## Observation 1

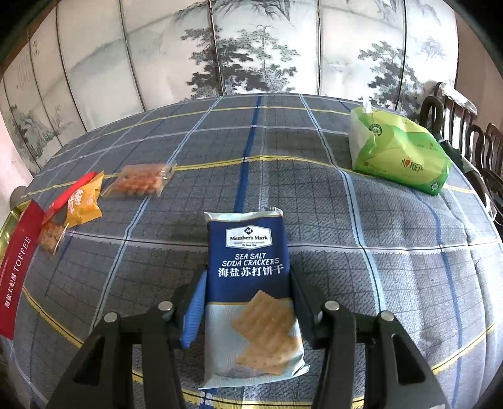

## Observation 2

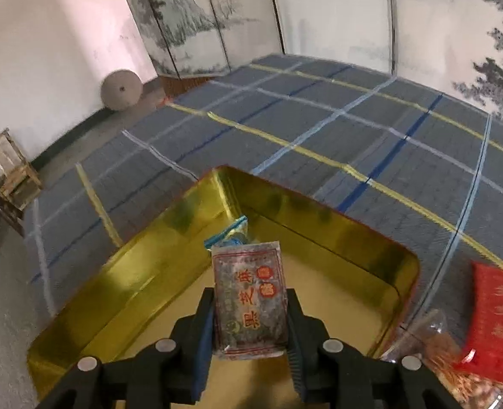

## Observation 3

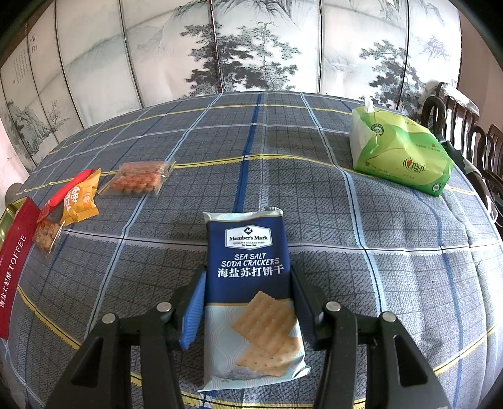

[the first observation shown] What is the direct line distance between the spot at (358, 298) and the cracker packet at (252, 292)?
~7 centimetres
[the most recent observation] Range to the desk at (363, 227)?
~14 centimetres
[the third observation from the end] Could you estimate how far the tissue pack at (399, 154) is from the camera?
~15 centimetres
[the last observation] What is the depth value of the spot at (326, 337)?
~6 centimetres
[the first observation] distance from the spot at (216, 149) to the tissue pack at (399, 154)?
~22 centimetres
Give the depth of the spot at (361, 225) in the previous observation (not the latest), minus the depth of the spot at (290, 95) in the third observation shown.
-27 centimetres
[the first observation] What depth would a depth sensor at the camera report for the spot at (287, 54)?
~65 centimetres
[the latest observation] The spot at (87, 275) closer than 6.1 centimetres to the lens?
no
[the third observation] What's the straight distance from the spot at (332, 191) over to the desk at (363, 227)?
~4 centimetres
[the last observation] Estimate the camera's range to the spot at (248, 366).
~7 centimetres
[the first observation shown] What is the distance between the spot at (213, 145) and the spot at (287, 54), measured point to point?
~82 centimetres
